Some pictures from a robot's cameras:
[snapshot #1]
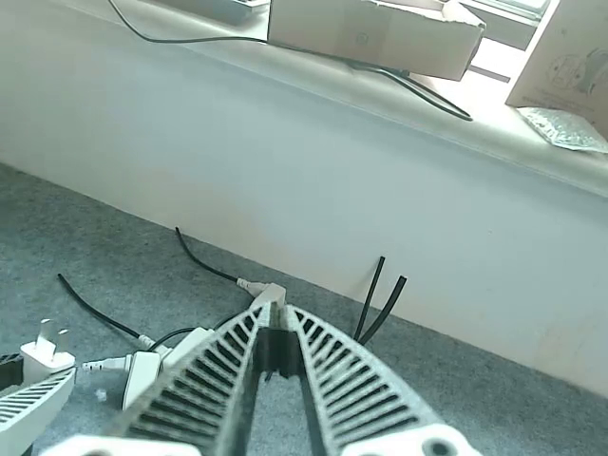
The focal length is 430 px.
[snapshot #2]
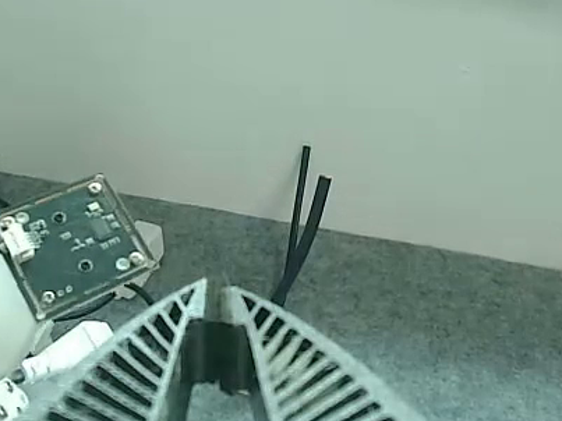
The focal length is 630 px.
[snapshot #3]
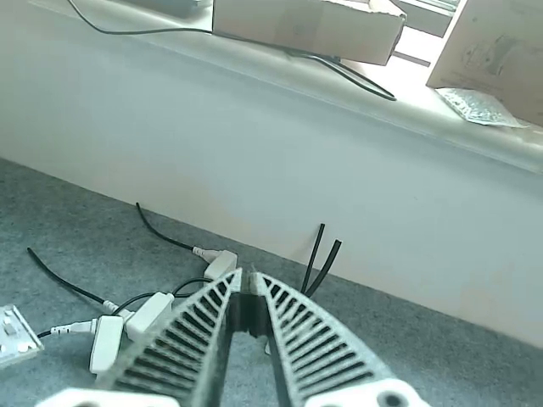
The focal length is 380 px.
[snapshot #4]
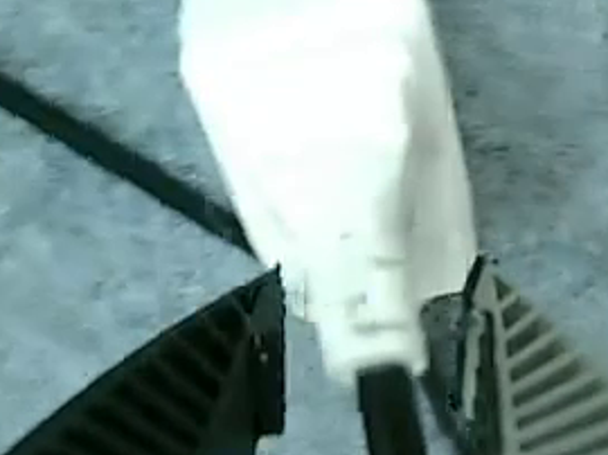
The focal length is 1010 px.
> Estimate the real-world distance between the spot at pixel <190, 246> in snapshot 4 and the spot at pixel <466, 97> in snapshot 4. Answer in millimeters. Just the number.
47
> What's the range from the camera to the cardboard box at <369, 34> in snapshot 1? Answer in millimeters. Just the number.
374
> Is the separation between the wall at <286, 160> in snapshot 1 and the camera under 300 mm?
No
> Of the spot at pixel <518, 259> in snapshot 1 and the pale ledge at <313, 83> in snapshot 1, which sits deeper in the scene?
spot at pixel <518, 259> in snapshot 1
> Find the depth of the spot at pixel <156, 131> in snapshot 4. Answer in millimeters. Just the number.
142
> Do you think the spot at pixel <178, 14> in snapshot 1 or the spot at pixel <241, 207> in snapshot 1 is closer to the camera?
spot at pixel <178, 14> in snapshot 1
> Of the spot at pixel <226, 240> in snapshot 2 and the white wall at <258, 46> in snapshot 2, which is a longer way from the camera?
spot at pixel <226, 240> in snapshot 2
